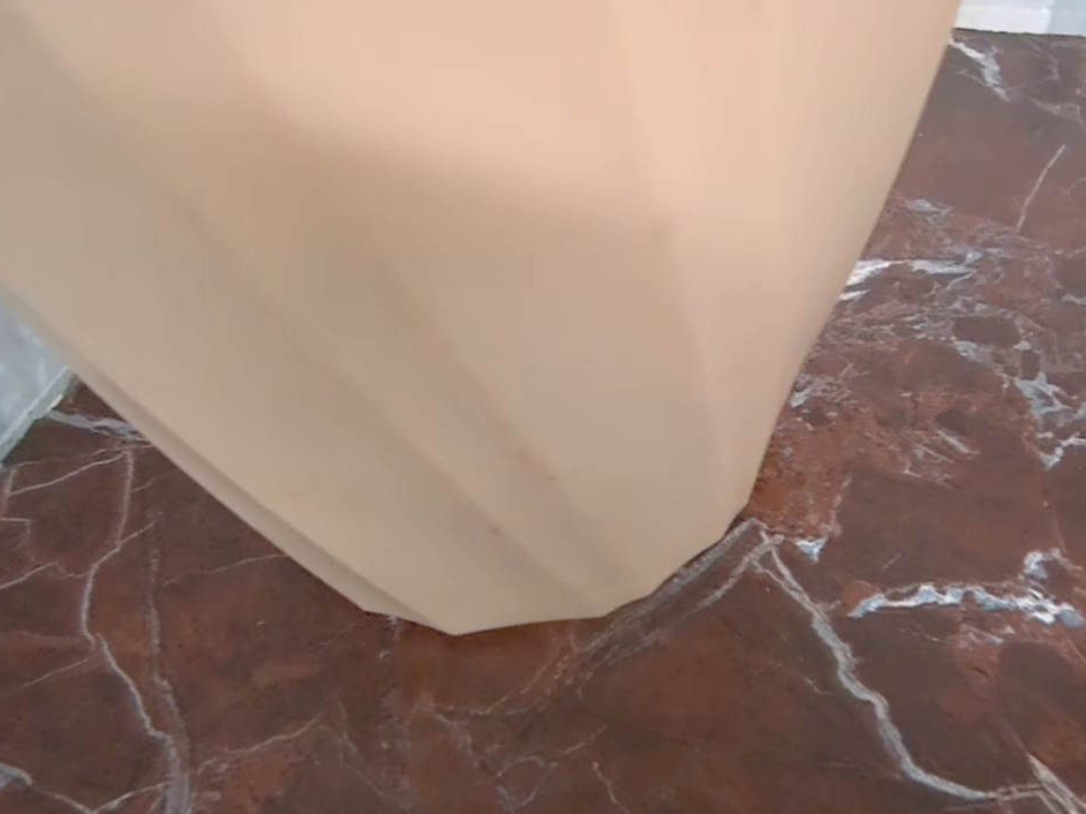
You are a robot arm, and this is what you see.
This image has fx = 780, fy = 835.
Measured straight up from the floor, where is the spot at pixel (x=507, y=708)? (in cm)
0.0

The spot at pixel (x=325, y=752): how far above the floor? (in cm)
0.0

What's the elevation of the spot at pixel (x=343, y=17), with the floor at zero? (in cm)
15.1

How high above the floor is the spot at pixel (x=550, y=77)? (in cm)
14.3

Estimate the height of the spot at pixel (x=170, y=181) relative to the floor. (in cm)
13.8

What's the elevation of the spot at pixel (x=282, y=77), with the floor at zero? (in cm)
14.7

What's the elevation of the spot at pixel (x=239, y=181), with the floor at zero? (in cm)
13.8

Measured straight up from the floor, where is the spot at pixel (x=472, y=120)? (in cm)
14.0

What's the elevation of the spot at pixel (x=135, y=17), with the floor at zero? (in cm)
15.3

